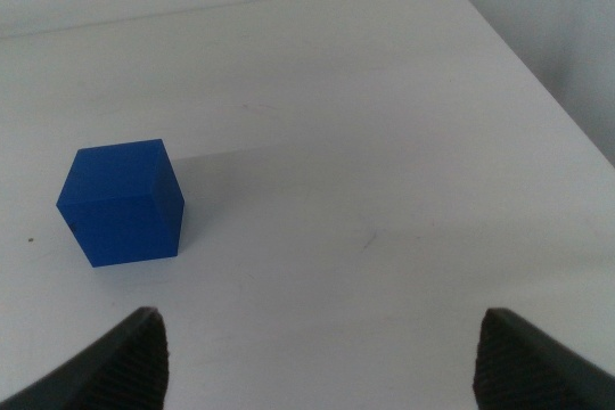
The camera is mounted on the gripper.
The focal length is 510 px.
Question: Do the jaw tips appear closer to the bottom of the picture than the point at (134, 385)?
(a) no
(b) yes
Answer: a

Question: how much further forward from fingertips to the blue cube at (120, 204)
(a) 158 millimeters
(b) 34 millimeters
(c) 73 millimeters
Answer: a

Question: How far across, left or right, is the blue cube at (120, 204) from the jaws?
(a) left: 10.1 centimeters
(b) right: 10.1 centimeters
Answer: a

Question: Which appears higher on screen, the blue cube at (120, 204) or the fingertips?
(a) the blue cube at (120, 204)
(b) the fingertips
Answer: a

